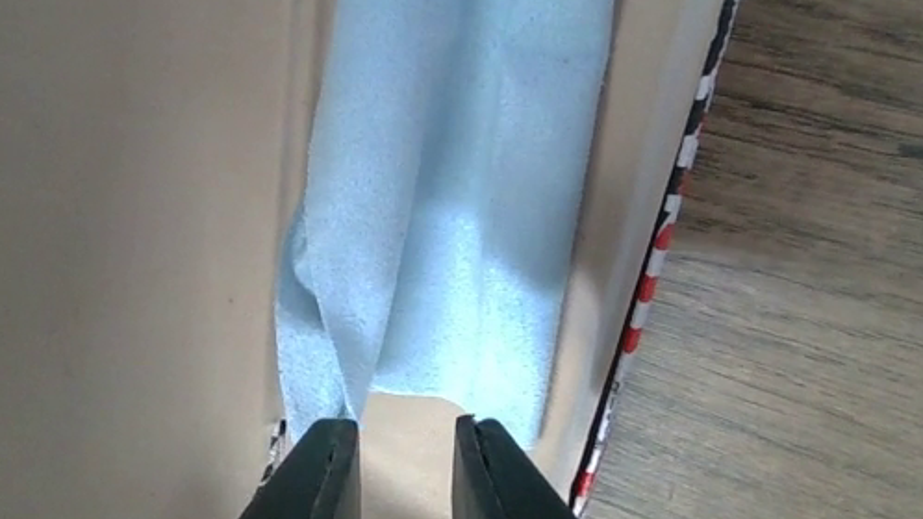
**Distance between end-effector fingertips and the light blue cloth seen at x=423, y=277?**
32 mm

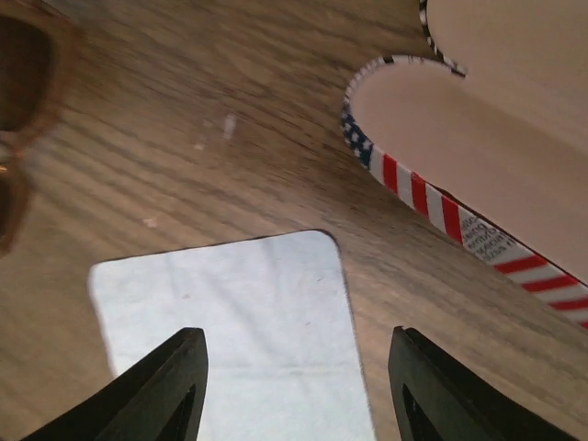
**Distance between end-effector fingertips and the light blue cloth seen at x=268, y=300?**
73 mm

